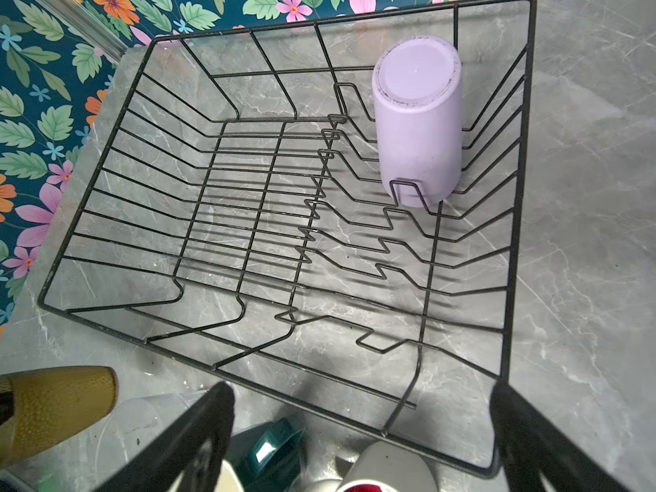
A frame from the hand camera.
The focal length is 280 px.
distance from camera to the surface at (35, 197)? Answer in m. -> 0.631 meters
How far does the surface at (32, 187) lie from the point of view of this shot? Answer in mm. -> 626 millimeters
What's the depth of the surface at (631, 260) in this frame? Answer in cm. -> 22.4 centimeters
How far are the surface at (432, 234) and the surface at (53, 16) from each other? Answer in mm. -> 845 millimeters
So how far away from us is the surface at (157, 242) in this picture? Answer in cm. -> 46.5 centimeters
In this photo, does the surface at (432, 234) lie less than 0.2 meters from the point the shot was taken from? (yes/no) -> no
